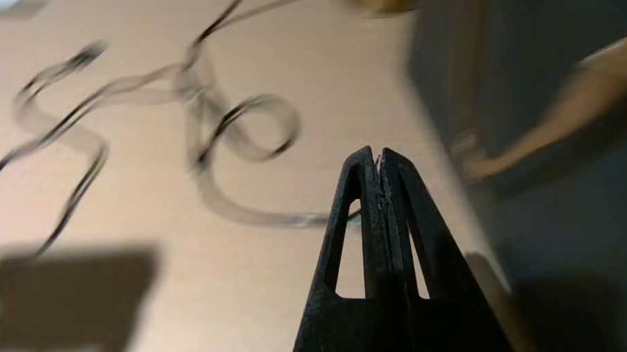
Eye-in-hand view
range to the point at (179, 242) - 0.366 m.
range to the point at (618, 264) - 0.203 m.
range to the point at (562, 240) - 0.244 m.
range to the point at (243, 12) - 0.514 m.
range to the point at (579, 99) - 0.150 m.
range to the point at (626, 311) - 0.204 m.
